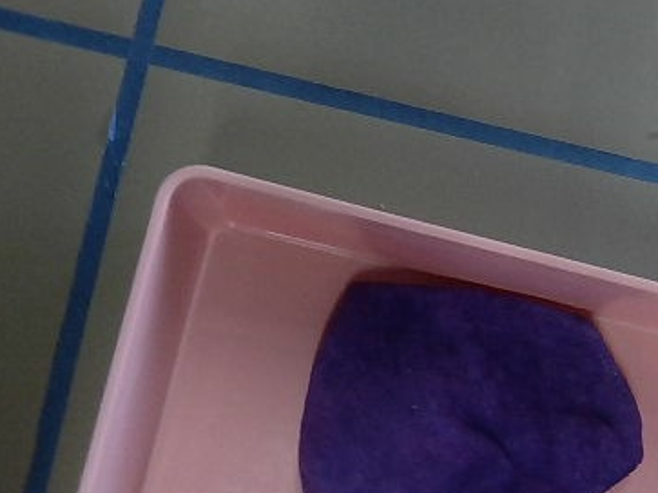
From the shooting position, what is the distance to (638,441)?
0.387m

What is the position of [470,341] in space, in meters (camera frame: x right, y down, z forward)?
(0.067, 0.045, 0.391)

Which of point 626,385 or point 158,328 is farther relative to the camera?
point 626,385

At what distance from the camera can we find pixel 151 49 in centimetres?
41.2

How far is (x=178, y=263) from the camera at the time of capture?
353 mm

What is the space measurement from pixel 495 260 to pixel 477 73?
0.132 meters

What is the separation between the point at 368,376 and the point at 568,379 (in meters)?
0.095

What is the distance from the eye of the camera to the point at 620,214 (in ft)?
1.372

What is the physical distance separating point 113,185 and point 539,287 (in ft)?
0.666

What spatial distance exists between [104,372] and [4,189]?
0.096m

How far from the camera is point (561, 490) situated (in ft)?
1.228

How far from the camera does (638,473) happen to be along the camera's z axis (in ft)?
1.326

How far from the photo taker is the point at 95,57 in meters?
0.410

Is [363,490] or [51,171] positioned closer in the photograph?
[363,490]

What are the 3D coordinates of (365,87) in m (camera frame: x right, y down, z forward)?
(0.018, -0.079, 0.415)

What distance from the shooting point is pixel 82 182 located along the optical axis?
0.406 m

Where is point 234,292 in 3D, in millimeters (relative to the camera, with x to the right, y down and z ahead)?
(-44, 22, 402)

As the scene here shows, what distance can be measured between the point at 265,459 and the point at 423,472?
0.077m

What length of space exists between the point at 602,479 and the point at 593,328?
7.1cm

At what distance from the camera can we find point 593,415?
386 mm
